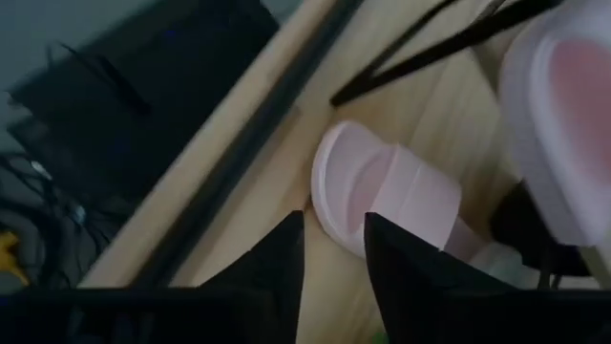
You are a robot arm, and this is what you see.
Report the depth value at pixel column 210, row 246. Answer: 22.4 centimeters
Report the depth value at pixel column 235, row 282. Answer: 6.0 centimeters
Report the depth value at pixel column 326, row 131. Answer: 27.8 centimeters
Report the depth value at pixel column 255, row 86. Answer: 23.9 centimeters
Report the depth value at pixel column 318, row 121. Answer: 27.5 centimeters
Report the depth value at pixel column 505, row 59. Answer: 14.5 centimeters
